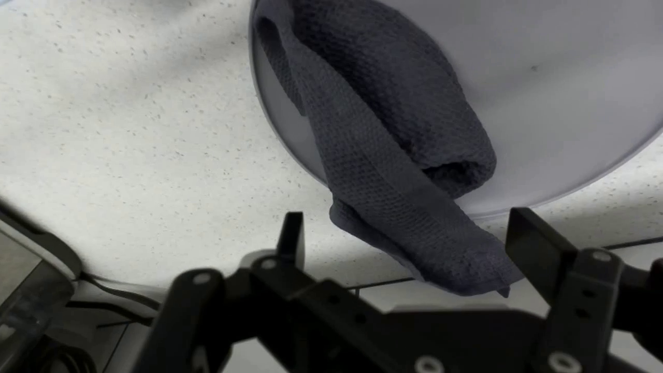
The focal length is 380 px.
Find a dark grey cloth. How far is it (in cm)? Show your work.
Location: (362, 68)
Edges: (324, 168), (471, 109)
Span in pixels = sqrt((471 - 324)**2 + (168 - 109)**2) = 158 px
True span ~ 9.1 cm
Depth = focal length * true span / span in pixels = 380 * 9.1 / 158 = 21.9 cm
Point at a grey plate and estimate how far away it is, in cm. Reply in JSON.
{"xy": [556, 60], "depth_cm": 22.8}
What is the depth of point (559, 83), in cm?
23.7
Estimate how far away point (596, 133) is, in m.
0.255
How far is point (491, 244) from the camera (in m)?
0.253
